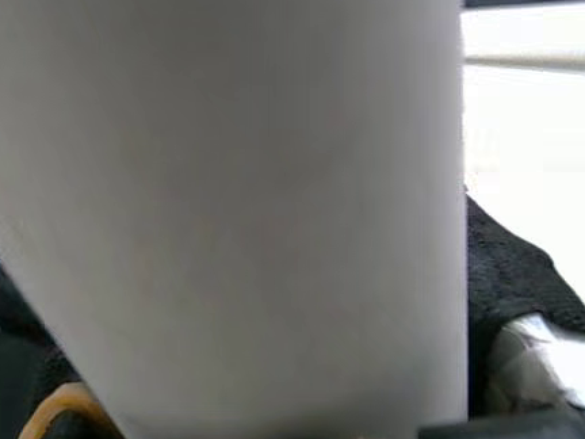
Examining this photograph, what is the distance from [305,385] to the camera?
62mm

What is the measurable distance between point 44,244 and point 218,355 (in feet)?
0.068

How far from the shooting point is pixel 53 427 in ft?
0.225

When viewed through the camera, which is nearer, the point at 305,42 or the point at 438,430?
the point at 305,42

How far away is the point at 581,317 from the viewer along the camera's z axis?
72 millimetres

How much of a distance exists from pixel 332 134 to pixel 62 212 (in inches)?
0.97

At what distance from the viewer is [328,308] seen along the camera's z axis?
5.7 cm

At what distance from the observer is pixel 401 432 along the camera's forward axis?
0.073m

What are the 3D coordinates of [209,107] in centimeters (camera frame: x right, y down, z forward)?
(-0.6, -0.9, 4.1)

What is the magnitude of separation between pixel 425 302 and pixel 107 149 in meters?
0.039

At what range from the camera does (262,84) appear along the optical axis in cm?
4.2

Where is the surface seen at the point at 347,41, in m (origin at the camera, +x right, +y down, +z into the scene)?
(0.004, -0.014, 0.043)

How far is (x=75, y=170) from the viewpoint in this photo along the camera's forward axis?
4.4 centimetres

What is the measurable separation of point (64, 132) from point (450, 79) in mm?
35

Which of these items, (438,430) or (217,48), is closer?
(217,48)

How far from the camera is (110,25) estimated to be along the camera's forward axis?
0.121 ft

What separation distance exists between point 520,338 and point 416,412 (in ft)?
0.052

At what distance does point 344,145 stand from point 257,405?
0.032 metres

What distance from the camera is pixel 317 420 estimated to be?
0.067 m

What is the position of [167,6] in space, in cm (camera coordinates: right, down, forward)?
(-0.9, -1.5, 3.7)
